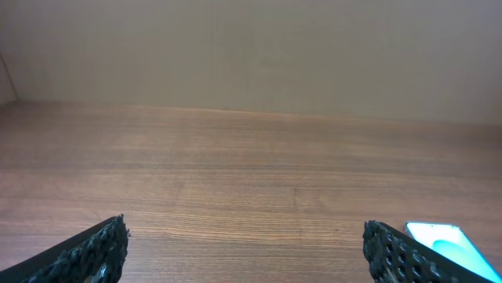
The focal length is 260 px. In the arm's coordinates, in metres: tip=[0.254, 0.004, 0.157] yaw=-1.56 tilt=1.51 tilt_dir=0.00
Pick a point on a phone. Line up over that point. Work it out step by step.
Phone: at (447, 239)
Spot straight below the gripper: below the picture
Gap right in the picture ≈ 0.251 m
Gap up in the picture ≈ 0.141 m
Picture right, in the arm's axes = (cos(yaw), sin(yaw)) = (cos(-1.56), sin(-1.56)) = (0.011, -1.000)
Picture up, in the arm's axes = (-sin(yaw), cos(yaw)) = (1.000, 0.011)
Move = gap right × picture right + gap up × picture up = 0.251 × (0.011, -1.000) + 0.141 × (1.000, 0.011) = (0.144, -0.249) m
New position = tip + move = (0.254, 0.004) + (0.144, -0.249) = (0.398, -0.245) m
Length of the move = √(0.144² + (-0.249)²) = 0.288 m
Lined up before moving (within 0.02 m)? 0.288 ≥ 0.02, so no
